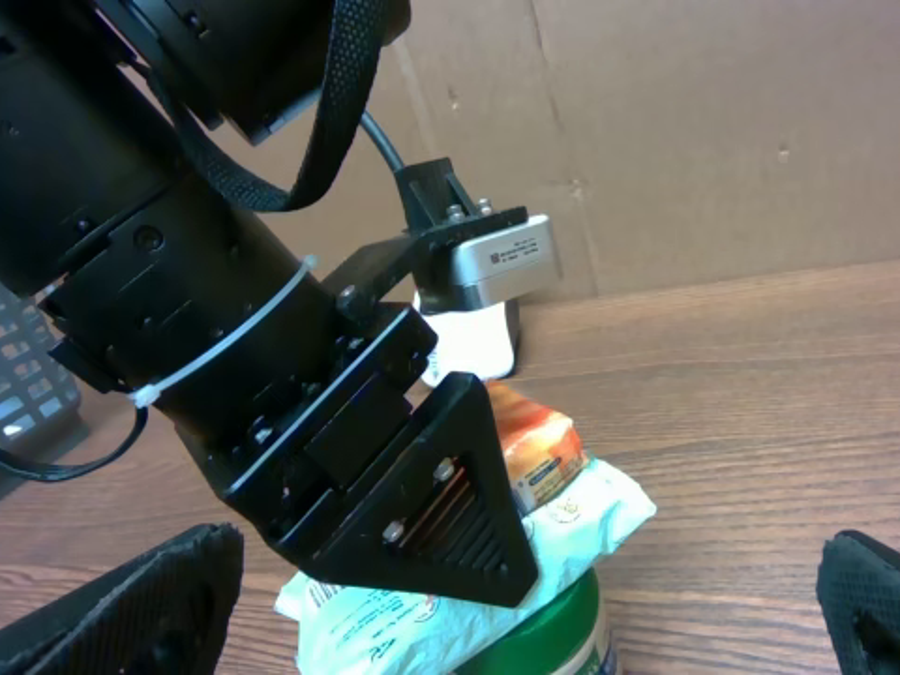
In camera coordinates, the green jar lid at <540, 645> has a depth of 20.1 cm.
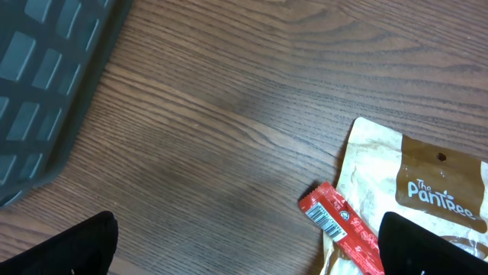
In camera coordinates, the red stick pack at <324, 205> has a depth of 20.6 cm.
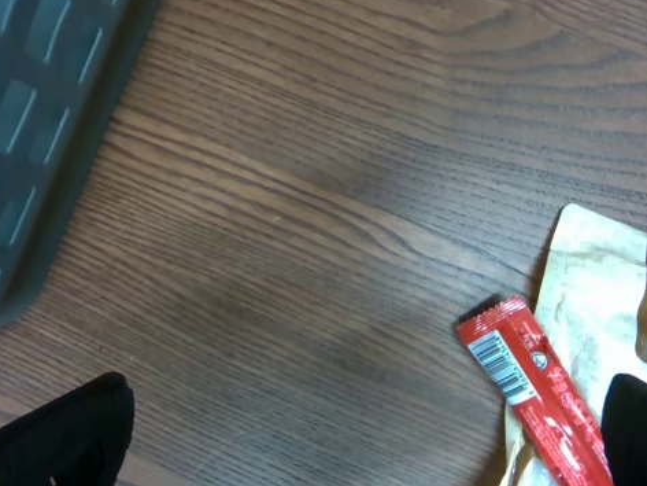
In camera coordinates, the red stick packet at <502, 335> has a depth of 20.6 cm.
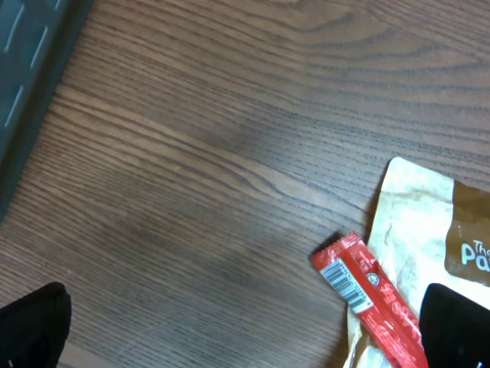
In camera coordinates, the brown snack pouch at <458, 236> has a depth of 20.0 cm.
